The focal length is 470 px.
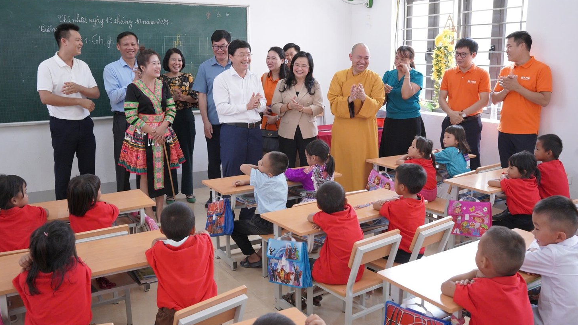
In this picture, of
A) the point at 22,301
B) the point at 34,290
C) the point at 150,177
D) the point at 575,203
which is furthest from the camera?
the point at 150,177

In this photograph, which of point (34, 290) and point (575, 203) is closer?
point (34, 290)

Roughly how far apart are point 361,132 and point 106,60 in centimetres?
295

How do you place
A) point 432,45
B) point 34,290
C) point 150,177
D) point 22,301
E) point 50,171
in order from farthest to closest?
point 432,45
point 50,171
point 150,177
point 22,301
point 34,290

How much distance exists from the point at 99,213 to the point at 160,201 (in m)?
1.71

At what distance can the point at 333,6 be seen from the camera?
23.0 ft

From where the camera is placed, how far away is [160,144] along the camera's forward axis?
432 centimetres

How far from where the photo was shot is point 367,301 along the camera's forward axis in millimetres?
3162

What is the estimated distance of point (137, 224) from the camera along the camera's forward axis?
3.41 m

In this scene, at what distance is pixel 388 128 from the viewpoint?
17.0 ft

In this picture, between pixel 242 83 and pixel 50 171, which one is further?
pixel 50 171

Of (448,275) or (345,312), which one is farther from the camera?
(345,312)

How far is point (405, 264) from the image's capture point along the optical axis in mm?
2253

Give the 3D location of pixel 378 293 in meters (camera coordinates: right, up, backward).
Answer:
(0.62, -0.91, -3.26)

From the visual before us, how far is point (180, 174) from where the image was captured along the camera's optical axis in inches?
233

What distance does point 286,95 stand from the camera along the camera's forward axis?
4.66 m

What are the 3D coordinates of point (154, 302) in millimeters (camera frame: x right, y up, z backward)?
(-911, -947, -3191)

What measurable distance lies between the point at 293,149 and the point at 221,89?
954 mm

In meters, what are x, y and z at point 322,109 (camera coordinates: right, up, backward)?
(0.33, 0.52, -4.64)

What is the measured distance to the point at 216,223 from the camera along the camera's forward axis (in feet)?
11.6

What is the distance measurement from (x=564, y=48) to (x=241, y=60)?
10.0 feet

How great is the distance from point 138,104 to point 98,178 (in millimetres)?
1343

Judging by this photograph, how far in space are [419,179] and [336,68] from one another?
460 centimetres
